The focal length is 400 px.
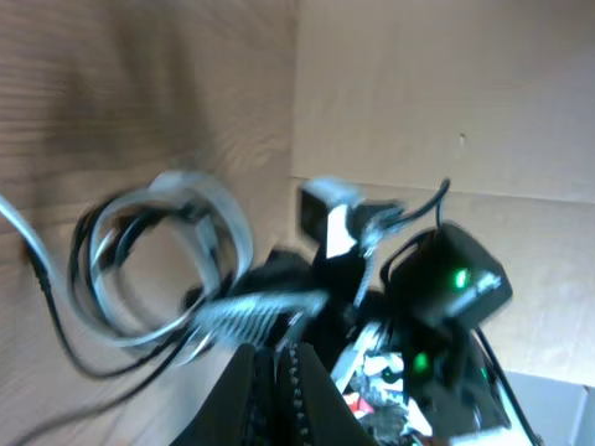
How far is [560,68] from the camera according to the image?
0.784 metres

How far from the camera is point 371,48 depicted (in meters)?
0.848

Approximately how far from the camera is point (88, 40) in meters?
0.293

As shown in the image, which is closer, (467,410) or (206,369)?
(467,410)

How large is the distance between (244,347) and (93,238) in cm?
28.3

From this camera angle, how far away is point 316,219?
0.274m

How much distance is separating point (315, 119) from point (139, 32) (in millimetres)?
590

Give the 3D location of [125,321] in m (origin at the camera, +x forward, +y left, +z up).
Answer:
(0.378, 0.165, -0.095)

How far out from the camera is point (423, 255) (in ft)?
0.998

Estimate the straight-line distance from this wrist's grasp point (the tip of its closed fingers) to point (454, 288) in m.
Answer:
0.225

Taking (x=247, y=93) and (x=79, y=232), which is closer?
(x=79, y=232)

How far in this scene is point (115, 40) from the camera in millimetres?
323

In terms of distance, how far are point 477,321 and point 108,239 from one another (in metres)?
0.303

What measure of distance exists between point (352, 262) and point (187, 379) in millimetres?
369

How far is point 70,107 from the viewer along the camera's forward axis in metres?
0.284

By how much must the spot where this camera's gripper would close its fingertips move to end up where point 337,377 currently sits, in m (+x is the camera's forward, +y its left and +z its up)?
(0.157, -0.031, -0.062)

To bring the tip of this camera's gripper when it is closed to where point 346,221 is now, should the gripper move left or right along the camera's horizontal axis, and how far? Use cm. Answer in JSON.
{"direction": "right", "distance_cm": 3.7}

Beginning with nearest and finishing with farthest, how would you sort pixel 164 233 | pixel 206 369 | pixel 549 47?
pixel 164 233, pixel 206 369, pixel 549 47

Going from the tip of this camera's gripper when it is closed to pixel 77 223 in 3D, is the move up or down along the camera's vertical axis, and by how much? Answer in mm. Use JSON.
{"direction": "up", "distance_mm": 33}

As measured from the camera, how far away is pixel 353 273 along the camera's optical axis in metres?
0.272

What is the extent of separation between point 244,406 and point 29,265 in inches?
10.38

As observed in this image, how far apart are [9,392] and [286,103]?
0.718 m

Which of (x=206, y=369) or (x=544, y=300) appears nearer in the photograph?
(x=206, y=369)

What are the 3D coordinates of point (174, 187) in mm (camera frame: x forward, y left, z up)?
(435, 135, 39)

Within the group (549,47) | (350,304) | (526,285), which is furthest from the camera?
(526,285)

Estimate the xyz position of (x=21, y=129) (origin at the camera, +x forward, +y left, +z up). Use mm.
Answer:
(246, 176, 60)

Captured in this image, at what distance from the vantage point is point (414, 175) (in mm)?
897
